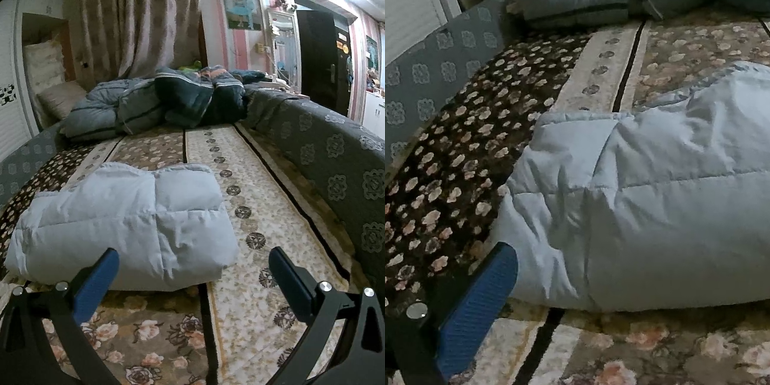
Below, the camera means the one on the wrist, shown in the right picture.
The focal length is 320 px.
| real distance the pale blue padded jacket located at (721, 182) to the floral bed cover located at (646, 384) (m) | 0.194 |
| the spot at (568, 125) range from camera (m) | 0.410 |
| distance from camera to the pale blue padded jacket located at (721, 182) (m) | 0.261 |
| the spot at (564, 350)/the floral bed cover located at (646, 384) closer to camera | floral bed cover located at (646, 384) |
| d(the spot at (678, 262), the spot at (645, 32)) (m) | 0.909 |
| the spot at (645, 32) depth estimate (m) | 0.944 |
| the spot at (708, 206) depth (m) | 0.260 |
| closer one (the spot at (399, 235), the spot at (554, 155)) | spot at (554, 155) |
